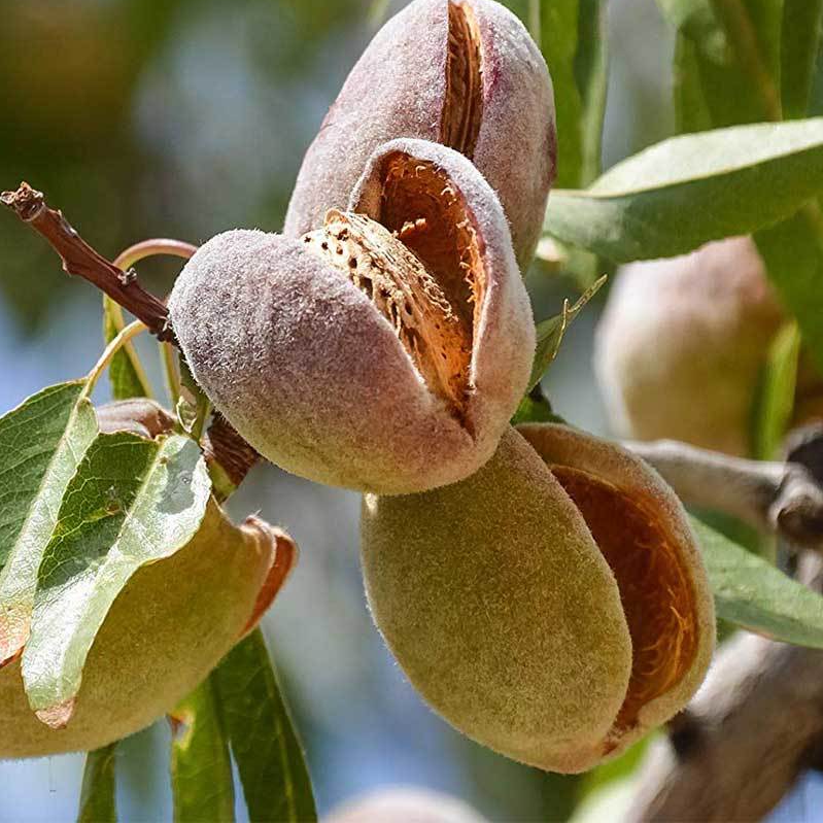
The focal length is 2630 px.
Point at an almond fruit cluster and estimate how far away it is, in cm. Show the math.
Position in the image: (441, 388)
Edges: (348, 79), (583, 765)
Size in pixels = √((583 − 348)² + (765 − 79)²) = 725 px
Physical size ≈ 7.9 cm
Depth = focal length × physical size ÷ size in pixels = 2630 × 7.9 ÷ 725 = 28.7 cm
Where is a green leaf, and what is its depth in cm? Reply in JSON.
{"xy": [714, 185], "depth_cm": 33.2}
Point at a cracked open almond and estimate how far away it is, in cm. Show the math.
Position in the image: (367, 329)
Edges: (212, 397), (515, 264)
Size in pixels = √((515 − 212)² + (397 − 264)²) = 331 px
Physical size ≈ 3.4 cm
Depth = focal length × physical size ÷ size in pixels = 2630 × 3.4 ÷ 331 = 27.0 cm
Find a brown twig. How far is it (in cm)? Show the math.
Position in the image: (89, 261)
Edges: (8, 191), (175, 339)
Size in pixels = √((175 − 8)² + (339 − 191)²) = 223 px
Physical size ≈ 2.6 cm
Depth = focal length × physical size ÷ size in pixels = 2630 × 2.6 ÷ 223 = 30.7 cm
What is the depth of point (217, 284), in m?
0.275
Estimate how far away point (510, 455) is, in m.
0.291
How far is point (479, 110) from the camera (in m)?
0.301
